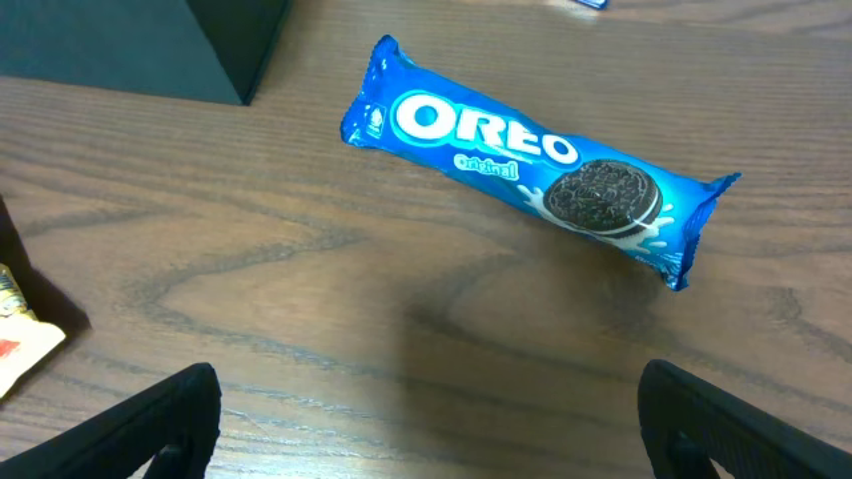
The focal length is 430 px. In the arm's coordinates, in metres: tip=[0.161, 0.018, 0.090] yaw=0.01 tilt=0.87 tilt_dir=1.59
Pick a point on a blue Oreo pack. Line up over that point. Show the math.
Blue Oreo pack: pixel (614, 198)
Spot straight below the gripper: (423, 418)
Offset right in the image ≈ 0.082 m
Offset up in the image ≈ 0.086 m
Image right, in the arm's axes = (cos(yaw), sin(yaw)) = (cos(0.01), sin(0.01)) = (1.000, 0.010)
Image up, in the arm's axes = (-sin(yaw), cos(yaw)) = (-0.010, 1.000)
Move = offset right * image right + offset up * image up = 0.082 * (1.000, 0.010) + 0.086 * (-0.010, 1.000) = (0.081, 0.087) m
Target = tip + move = (0.161, 0.018) + (0.081, 0.087) = (0.242, 0.105) m
Length of the move = sqrt(0.081^2 + 0.087^2) = 0.119 m
Lined up before the move (within 0.02 m)? 0.119 >= 0.02, so no
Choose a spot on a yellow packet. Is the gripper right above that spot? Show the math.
Yellow packet: pixel (31, 337)
Spot straight below the gripper: (423, 418)
Offset right in the image ≈ -0.171 m
Offset up in the image ≈ 0.030 m
Image right, in the arm's axes = (cos(yaw), sin(yaw)) = (cos(0.01), sin(0.01)) = (1.000, 0.010)
Image up, in the arm's axes = (-sin(yaw), cos(yaw)) = (-0.010, 1.000)
Move = offset right * image right + offset up * image up = -0.171 * (1.000, 0.010) + 0.030 * (-0.010, 1.000) = (-0.171, 0.028) m
Target = tip + move = (0.161, 0.018) + (-0.171, 0.028) = (-0.010, 0.046) m
Length of the move = sqrt((-0.171)^2 + 0.028^2) = 0.173 m
Lined up (within 0.02 m)? 0.173 >= 0.02, so no
